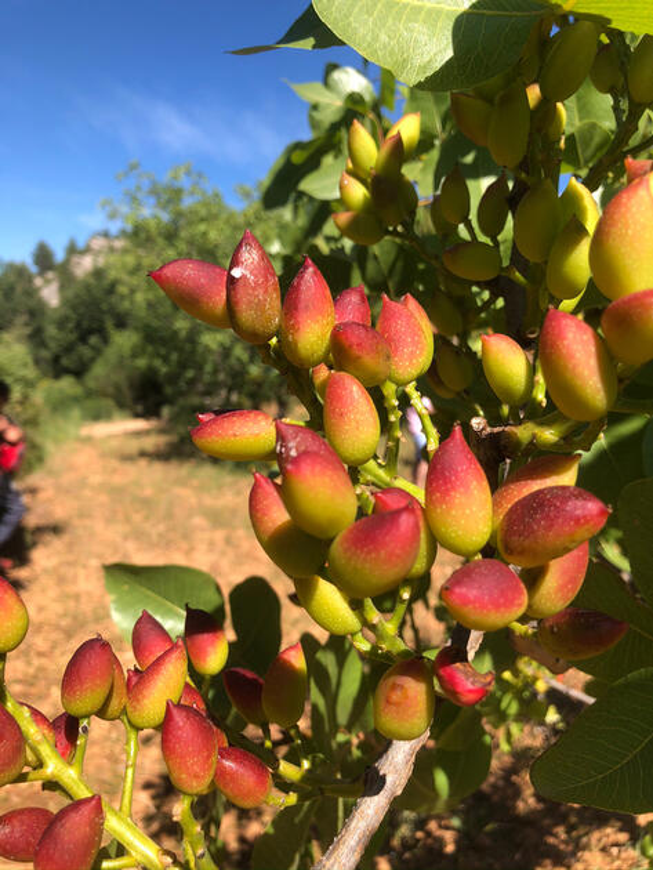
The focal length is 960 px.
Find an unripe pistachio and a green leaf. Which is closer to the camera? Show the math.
Unripe pistachio: at (457, 497), depth ~ 16.2 cm
Green leaf: at (160, 594), depth ~ 26.6 cm
Depths: 16.2 < 26.6
Closer to the camera: unripe pistachio
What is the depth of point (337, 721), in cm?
28.1
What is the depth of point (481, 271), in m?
0.218
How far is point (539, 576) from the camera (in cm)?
16.6
